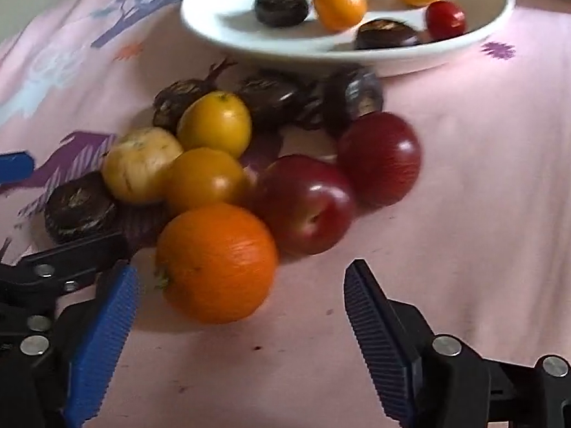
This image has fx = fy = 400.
**Before I do anything, I need to know how wide the large orange seen at x=216, y=257 is. Give it in centimeters. Number only.**
4.0

**Work out whether the small orange seen at x=339, y=4 or the white oval plate is the more distant one.**
white oval plate

